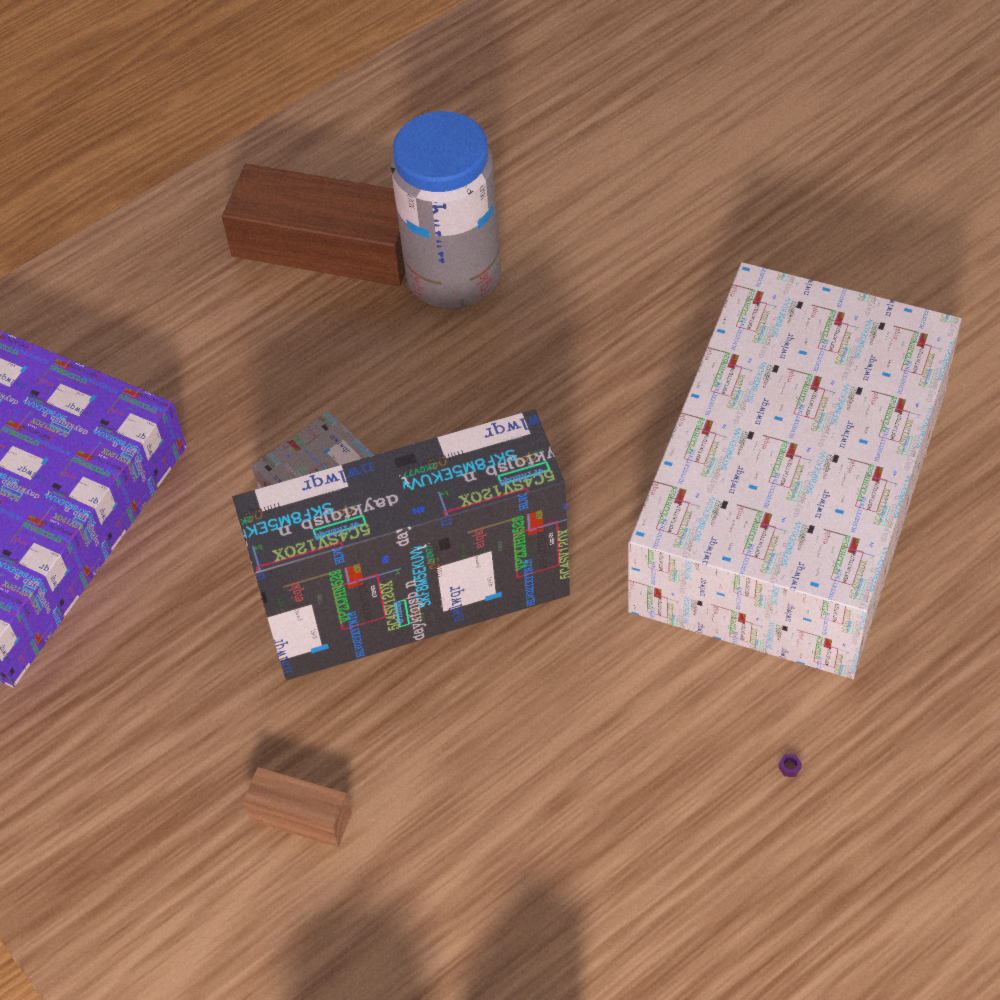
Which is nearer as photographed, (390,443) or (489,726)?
(489,726)

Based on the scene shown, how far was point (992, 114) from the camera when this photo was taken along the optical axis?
64.47 inches

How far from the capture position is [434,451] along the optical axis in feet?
4.309

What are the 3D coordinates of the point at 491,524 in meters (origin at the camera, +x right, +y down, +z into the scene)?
(-0.005, 0.016, 1.309)

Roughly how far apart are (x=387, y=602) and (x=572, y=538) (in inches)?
6.32

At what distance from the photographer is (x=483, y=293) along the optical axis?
60.95 inches

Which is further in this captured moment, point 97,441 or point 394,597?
point 97,441

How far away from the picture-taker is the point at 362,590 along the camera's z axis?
4.347 feet

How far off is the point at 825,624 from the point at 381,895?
0.333m

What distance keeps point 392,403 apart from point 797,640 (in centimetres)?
35.7

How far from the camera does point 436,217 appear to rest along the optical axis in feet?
4.800

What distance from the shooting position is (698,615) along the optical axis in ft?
4.504

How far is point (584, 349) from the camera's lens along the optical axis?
1529mm

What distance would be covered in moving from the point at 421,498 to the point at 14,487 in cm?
31.1

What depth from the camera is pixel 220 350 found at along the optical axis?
1.546 metres

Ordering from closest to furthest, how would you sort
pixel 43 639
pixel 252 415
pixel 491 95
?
pixel 43 639 → pixel 252 415 → pixel 491 95

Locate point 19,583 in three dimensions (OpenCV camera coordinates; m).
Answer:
(-0.321, 0.056, 1.374)
